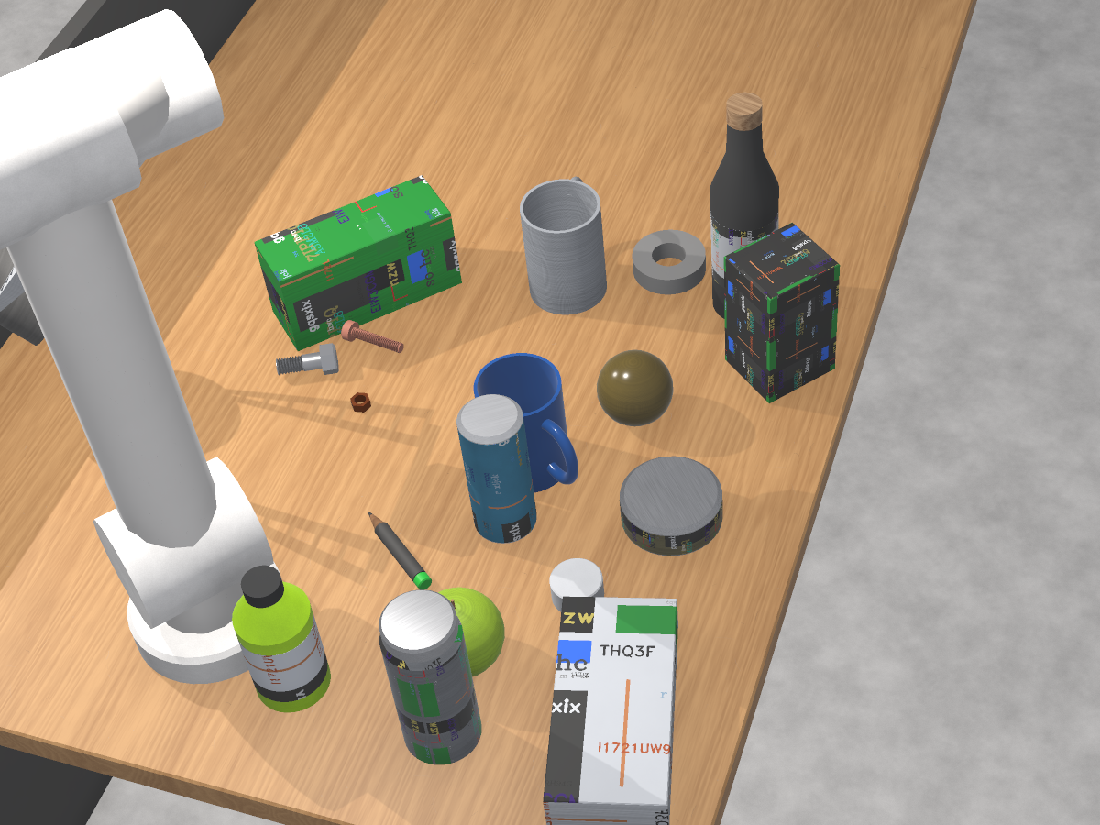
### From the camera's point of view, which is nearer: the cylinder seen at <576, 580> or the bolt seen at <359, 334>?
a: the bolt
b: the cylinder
b

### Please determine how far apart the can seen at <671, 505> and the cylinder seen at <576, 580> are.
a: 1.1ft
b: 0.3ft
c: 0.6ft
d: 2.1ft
b

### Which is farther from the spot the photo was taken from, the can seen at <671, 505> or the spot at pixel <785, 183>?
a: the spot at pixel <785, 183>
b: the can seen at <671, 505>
a

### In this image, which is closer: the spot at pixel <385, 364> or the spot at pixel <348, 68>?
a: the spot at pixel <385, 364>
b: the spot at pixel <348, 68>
a

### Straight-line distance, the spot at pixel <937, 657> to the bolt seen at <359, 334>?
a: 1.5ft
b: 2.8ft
b

